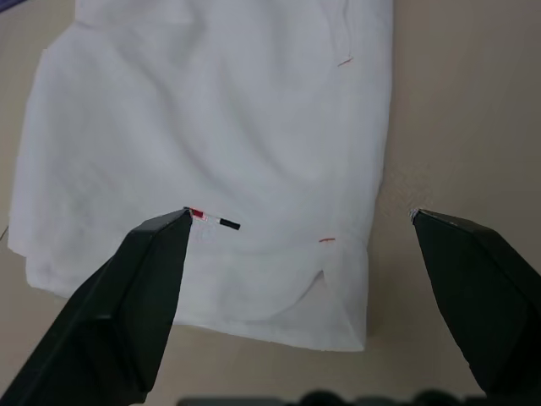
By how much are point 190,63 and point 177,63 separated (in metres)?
0.011

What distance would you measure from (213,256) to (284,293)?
0.041m

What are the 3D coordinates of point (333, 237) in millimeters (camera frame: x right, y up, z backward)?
(30, -15, -154)

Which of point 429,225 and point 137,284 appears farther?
point 429,225

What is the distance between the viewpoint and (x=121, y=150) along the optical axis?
216mm

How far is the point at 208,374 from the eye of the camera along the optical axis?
6.00 inches

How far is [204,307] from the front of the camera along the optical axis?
0.531 feet

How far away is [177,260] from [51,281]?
15.8 cm

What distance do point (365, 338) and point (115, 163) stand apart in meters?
0.179

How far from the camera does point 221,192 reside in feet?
0.599

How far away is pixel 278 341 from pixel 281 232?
0.050 meters

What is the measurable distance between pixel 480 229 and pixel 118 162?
0.667 ft

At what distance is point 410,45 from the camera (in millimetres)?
188

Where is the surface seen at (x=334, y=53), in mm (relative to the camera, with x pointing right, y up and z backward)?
(39, 90, -199)

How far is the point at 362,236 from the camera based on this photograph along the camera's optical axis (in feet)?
0.498

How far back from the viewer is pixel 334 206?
0.525 feet

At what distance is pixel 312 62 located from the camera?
202 mm

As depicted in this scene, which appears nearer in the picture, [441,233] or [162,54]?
[441,233]

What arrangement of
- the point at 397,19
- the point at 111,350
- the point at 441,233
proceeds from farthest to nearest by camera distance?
the point at 397,19 > the point at 441,233 > the point at 111,350

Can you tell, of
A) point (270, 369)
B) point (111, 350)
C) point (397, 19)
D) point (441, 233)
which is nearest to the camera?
point (111, 350)

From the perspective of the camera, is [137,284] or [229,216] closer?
[137,284]

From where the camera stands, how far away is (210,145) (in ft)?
0.649

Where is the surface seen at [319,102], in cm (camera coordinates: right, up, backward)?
(2.9, 5.7, -18.9)
